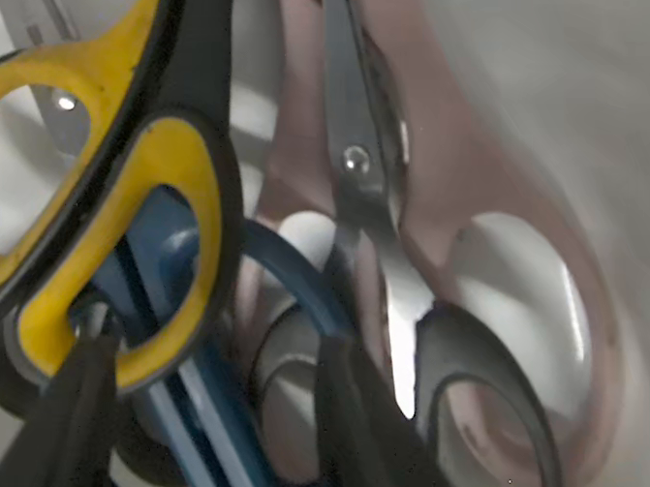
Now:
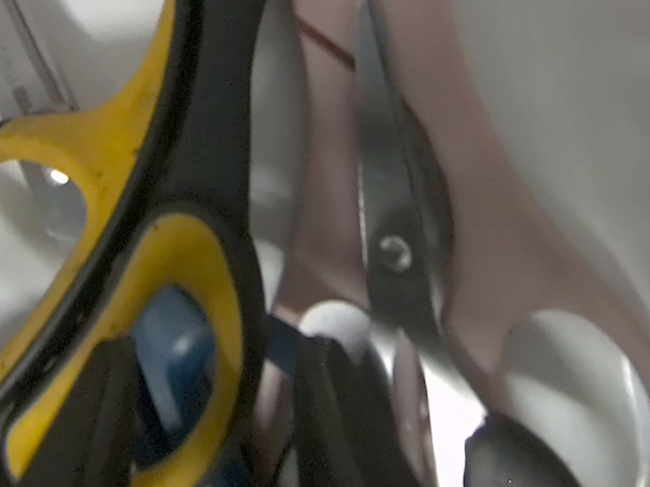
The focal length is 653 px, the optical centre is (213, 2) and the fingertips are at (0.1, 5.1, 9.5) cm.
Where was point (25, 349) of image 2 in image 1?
[36, 241]
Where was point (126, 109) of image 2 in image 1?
[125, 34]
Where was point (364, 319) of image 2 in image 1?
[331, 226]
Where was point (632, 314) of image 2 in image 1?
[561, 215]
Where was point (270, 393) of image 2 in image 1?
[250, 287]
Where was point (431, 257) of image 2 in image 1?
[388, 168]
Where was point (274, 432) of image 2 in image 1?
[254, 324]
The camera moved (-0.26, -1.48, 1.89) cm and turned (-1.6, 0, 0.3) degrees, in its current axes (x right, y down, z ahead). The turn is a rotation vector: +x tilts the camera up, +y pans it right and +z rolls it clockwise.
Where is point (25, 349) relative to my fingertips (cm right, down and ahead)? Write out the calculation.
Same point in image 1: (36, 241)
Lens distortion: small
Corrected for the turn = (36, 241) rotated by (1.6, 0, -0.3) degrees = (39, 221)
Shift in y = 221 − 349 = -128 px
Pixels from centre = 221 − 2 = 219 px
Depth = (focal length × move down − pixels from centre × move ahead) / shift = (653 × (-1.48) − 219 × 1.89) / (-128) = (-966.44 − 413.91) / (-128) = -1380.35 / (-128) = 10.8 cm
Right of the camera ≈ -3.1 cm
Down from the camera ≈ 5.3 cm
From the fingertips = (right, down, depth) − fingertips = (-3.1, 5.3, 10.8) − (0.1, 5.1, 9.5) = (-3.2, 0.2, 1.3) cm
Between the fingers? maybe
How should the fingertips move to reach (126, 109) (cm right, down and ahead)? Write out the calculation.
Same point in image 1: (125, 34)
Lens distortion: small
Corrected for the turn = (125, 34) rotated by (1.6, 0, -0.3) degrees = (125, 16)
Shift in y = 16 − 109 = -93 px
Pixels from centre = 16 − 2 = 14 px
Depth = (focal length × move down − pixels from centre × move ahead) / shift = (653 × (-1.48) − 14 × 1.89) / (-93) = (-966.44 − 26.46) / (-93) = -992.9 / (-93) = 10.7 cm
Right of the camera ≈ -1.4 cm
Down from the camera ≈ 1.6 cm
From the fingertips = (right, down, depth) − fingertips = (-1.4, 1.6, 10.7) − (0.1, 5.1, 9.5) = (-1.5, -3.5, 1.2) cm
Between the fingers? no
